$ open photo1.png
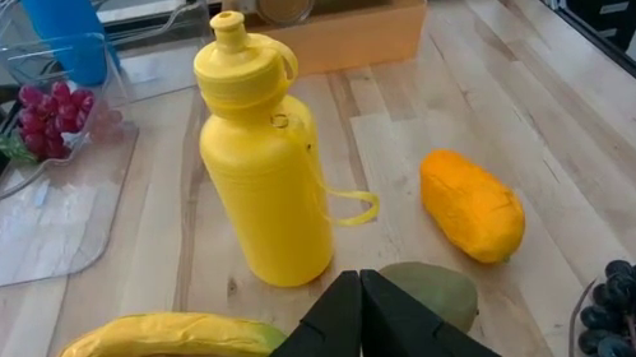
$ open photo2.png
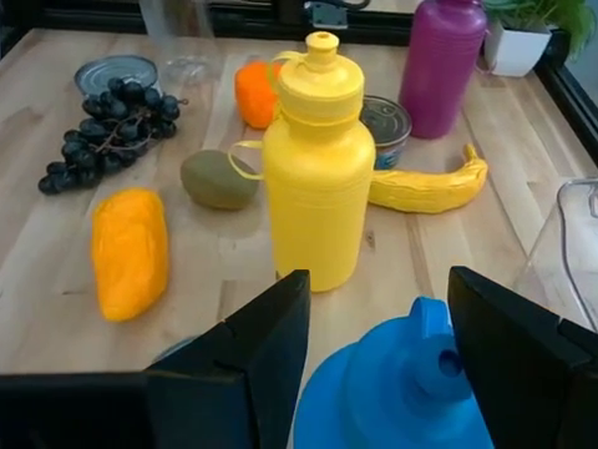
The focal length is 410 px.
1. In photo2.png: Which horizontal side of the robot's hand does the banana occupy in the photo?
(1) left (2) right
2
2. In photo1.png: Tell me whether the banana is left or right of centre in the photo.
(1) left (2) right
1
